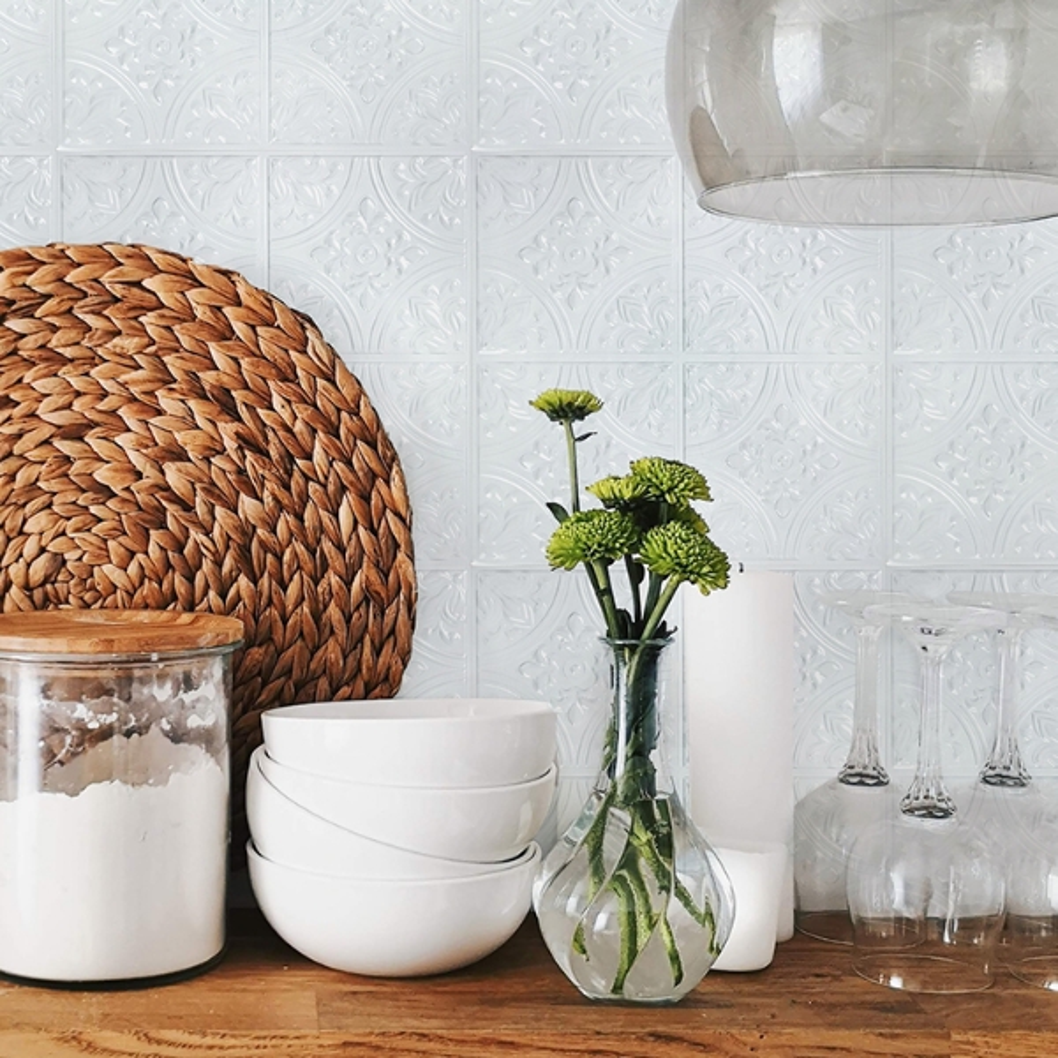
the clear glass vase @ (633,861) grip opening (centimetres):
9
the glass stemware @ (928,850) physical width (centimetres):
7
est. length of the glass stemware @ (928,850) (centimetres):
20
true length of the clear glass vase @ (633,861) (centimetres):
18
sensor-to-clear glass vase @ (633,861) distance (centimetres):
103
